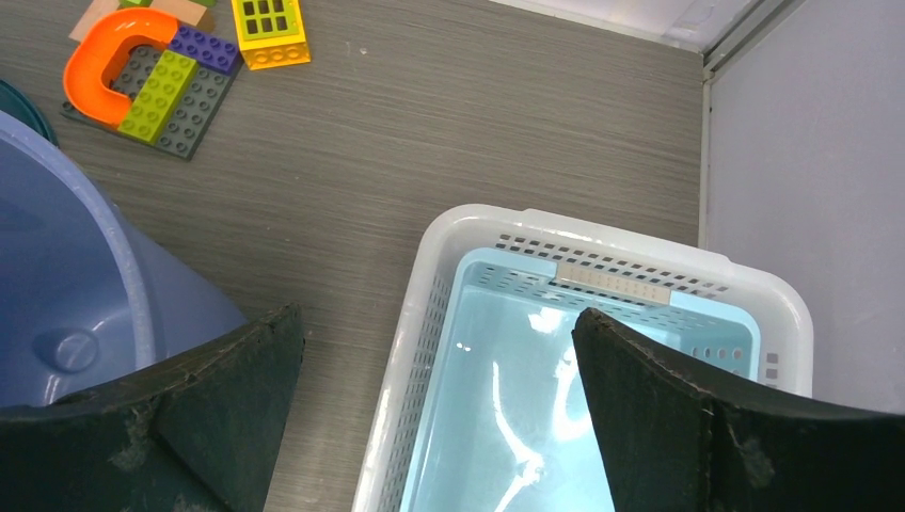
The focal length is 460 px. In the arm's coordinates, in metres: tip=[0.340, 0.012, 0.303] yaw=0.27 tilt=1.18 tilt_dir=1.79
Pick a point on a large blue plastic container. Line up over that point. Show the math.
Large blue plastic container: at (108, 306)
Going straight down, the gripper lands at: (411, 358)
Offset right in the picture ≈ -0.260 m
Offset up in the picture ≈ 0.054 m
Picture right, in the arm's axes = (cos(yaw), sin(yaw)) = (cos(0.27), sin(0.27)) = (0.964, 0.267)
Picture up, in the arm's axes = (-sin(yaw), cos(yaw)) = (-0.267, 0.964)
Move = offset right × picture right + offset up × picture up = -0.260 × (0.964, 0.267) + 0.054 × (-0.267, 0.964) = (-0.265, -0.017) m
Target = tip + move = (0.340, 0.012) + (-0.265, -0.017) = (0.075, -0.005) m
Length of the move = √((-0.265)² + (-0.017)²) = 0.266 m
Lined up before the move (within 0.02 m)? 0.266 ≥ 0.02, so no
